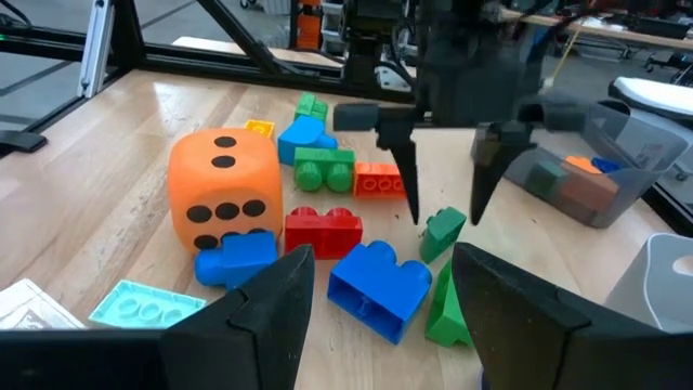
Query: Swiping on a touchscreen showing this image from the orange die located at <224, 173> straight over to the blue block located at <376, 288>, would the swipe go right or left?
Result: Right.
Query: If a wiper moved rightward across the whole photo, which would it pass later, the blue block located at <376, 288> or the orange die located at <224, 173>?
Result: The blue block.
